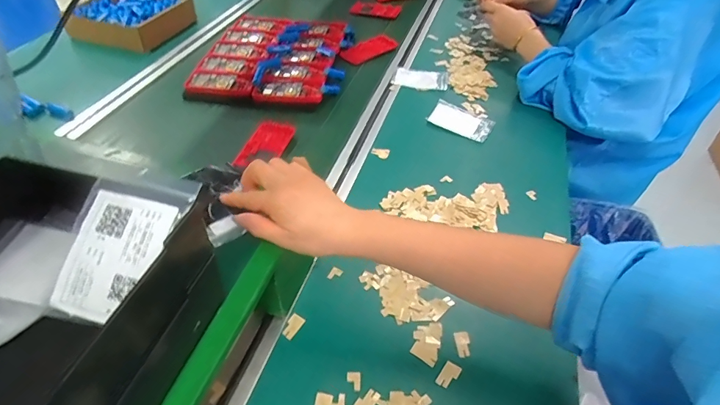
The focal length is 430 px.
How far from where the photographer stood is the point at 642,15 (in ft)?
2.21

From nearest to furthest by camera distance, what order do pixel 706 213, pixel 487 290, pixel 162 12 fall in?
pixel 487 290, pixel 162 12, pixel 706 213

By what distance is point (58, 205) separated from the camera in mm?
336

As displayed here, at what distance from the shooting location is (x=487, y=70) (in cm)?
86.3

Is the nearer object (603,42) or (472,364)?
(472,364)

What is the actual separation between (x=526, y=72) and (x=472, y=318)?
483mm

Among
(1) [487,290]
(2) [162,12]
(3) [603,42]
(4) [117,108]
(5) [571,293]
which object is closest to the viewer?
(5) [571,293]

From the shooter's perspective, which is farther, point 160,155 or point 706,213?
point 706,213

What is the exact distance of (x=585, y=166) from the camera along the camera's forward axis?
85.8cm

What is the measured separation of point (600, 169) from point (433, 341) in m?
0.60

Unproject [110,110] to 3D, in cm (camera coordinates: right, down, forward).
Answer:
(-44.8, -16.6, 77.7)

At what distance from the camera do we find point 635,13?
0.68 meters

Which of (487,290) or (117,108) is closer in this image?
(487,290)

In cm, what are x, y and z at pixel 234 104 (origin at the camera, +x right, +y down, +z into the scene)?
(-22.3, -17.4, 76.7)

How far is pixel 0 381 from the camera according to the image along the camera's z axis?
260 millimetres

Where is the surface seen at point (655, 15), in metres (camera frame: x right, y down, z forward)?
(0.455, -0.288, 0.666)

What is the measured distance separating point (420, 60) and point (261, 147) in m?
0.41

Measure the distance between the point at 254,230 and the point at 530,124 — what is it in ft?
1.83

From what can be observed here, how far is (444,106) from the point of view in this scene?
746 millimetres

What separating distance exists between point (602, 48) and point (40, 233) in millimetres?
783

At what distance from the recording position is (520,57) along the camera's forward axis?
0.88 meters

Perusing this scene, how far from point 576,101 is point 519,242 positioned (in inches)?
17.13

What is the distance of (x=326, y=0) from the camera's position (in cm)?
123.8
